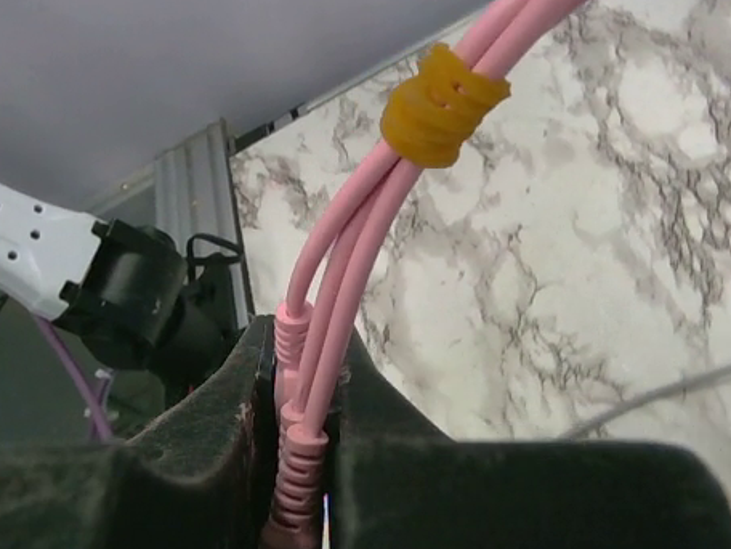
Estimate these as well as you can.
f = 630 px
Question: the surface at 193,440 further than 4.2 cm from cam
A. No
B. Yes
Answer: B. Yes

Question: i need the depth for the surface at 0,13
A. 54.3 cm
B. 25.0 cm
Answer: A. 54.3 cm

Question: Distance of the surface at 135,146 from the lens?
A. 68.8 cm
B. 22.7 cm
C. 39.5 cm
D. 13.0 cm
Answer: A. 68.8 cm

Question: The surface at 356,79 is further than the surface at 122,361 by how much?
A. 57.1 cm
B. 14.1 cm
C. 22.5 cm
D. 35.8 cm
Answer: C. 22.5 cm

Question: Is it the surface at 340,153 or the surface at 640,42 that's closer to the camera?
A. the surface at 640,42
B. the surface at 340,153
Answer: A. the surface at 640,42

